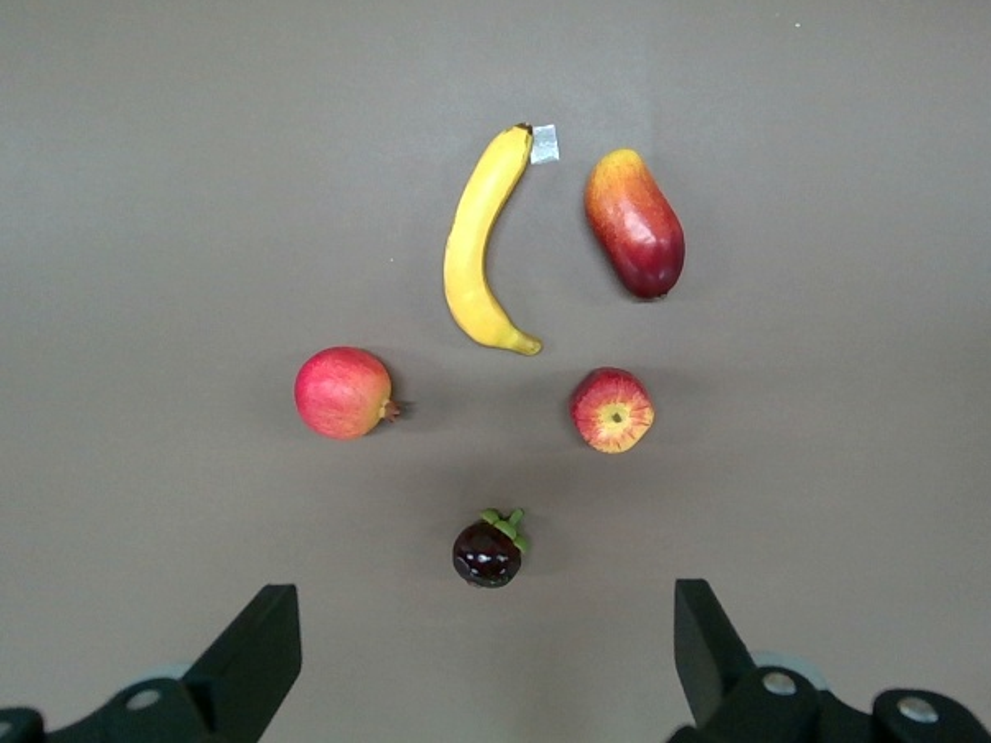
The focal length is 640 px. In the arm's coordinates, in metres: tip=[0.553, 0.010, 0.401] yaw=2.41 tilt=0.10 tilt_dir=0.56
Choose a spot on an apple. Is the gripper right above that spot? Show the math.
Apple: pixel (612, 411)
Spot straight below the gripper: (530, 345)
Error right in the image ≈ 0.066 m
Error up in the image ≈ -0.046 m
Image right, in the arm's axes = (cos(yaw), sin(yaw)) = (cos(2.41), sin(2.41)) = (-0.744, 0.668)
Image up, in the arm's axes = (-sin(yaw), cos(yaw)) = (-0.668, -0.744)
Move = error right × image right + error up × image up = 0.066 × (-0.744, 0.668) + (-0.046) × (-0.668, -0.744) = (-0.018, 0.078) m
Goal = tip + move = (0.553, 0.010) + (-0.018, 0.078) = (0.535, 0.088) m
Length of the move = √((-0.018)² + 0.078²) = 0.080 m
Lined up (within 0.02 m)? 0.080 ≥ 0.02, so no
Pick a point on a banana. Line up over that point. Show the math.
Banana: pixel (475, 252)
Spot straight below the gripper: (530, 345)
Error right in the image ≈ -0.042 m
Error up in the image ≈ 0.082 m
Image right, in the arm's axes = (cos(yaw), sin(yaw)) = (cos(2.41), sin(2.41)) = (-0.744, 0.668)
Image up, in the arm's axes = (-sin(yaw), cos(yaw)) = (-0.668, -0.744)
Move = error right × image right + error up × image up = -0.042 × (-0.744, 0.668) + 0.082 × (-0.668, -0.744) = (-0.024, -0.089) m
Goal = tip + move = (0.553, 0.010) + (-0.024, -0.089) = (0.529, -0.079) m
Length of the move = √((-0.024)² + (-0.089)²) = 0.092 m
Lined up to begin with (within 0.02 m)? 0.092 ≥ 0.02, so no
